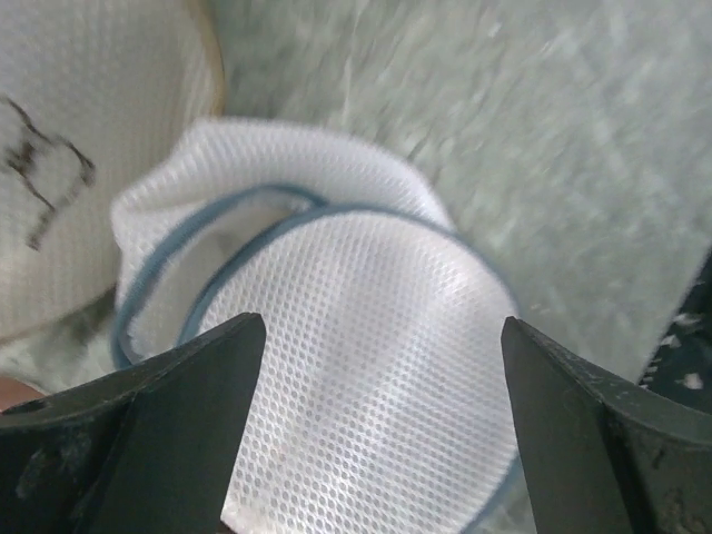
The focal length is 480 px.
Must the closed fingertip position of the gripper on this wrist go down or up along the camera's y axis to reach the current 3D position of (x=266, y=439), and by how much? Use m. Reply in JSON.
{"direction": "down", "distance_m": 0.050}

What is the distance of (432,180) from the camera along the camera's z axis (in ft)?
0.92

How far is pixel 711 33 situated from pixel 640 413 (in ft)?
1.29

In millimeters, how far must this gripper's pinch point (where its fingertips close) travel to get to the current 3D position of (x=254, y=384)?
42

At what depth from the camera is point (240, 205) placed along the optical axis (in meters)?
0.20

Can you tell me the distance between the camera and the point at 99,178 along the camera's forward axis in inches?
7.62

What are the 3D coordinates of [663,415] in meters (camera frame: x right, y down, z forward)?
(0.049, 0.024, 0.071)

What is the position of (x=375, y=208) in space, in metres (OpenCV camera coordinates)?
(0.010, -0.027, 0.227)

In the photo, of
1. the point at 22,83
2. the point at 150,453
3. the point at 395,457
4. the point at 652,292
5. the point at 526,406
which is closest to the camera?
the point at 150,453

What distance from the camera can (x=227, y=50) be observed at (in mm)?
266

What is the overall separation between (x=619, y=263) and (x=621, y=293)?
2.0 cm

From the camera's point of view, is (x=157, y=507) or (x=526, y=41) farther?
(x=526, y=41)

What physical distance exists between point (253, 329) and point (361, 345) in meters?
0.08

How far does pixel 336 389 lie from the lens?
8.12 inches

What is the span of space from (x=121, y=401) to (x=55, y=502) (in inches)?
0.77

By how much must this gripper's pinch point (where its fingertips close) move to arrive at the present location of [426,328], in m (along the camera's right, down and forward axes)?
(0.025, 0.010, 0.073)

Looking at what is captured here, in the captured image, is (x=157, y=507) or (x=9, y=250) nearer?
(x=157, y=507)

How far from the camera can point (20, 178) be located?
0.552 feet

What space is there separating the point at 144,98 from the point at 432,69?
167 mm

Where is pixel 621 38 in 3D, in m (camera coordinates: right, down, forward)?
(0.185, -0.160, 0.317)

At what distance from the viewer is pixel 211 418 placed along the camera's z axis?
4.56 inches

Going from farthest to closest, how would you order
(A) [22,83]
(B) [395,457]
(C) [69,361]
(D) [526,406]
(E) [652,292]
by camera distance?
(E) [652,292]
(C) [69,361]
(B) [395,457]
(A) [22,83]
(D) [526,406]

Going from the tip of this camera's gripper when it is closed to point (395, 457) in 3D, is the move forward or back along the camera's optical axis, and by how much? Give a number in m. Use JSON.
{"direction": "forward", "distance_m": 0.051}

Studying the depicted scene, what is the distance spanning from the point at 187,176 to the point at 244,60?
10.9cm

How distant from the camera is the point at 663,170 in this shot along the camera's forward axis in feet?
1.02

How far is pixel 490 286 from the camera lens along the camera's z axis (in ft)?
0.75

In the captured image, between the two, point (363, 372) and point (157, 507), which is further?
point (363, 372)
